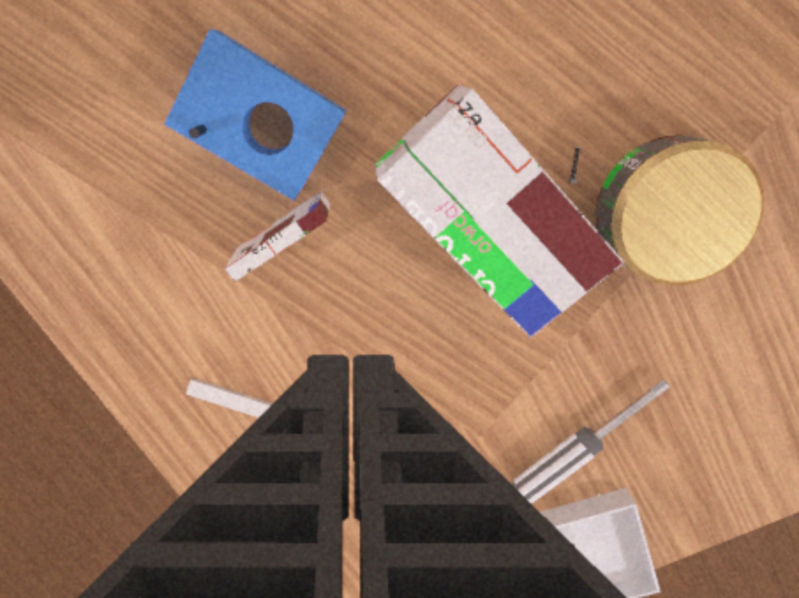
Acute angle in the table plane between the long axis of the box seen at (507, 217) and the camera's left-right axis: 47 degrees
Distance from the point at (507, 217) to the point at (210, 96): 18 cm
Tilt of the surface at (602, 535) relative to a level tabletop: 0 degrees
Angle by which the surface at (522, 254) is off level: 0 degrees
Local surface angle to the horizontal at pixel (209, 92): 0 degrees
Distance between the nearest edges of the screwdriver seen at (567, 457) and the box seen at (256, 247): 23 cm
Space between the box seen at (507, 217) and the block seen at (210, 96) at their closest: 3 cm
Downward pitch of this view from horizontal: 68 degrees
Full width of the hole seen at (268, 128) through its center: 3 cm
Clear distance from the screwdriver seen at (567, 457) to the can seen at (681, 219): 8 cm
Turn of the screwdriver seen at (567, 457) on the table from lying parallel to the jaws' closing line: 46 degrees
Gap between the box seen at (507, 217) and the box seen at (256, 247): 4 cm
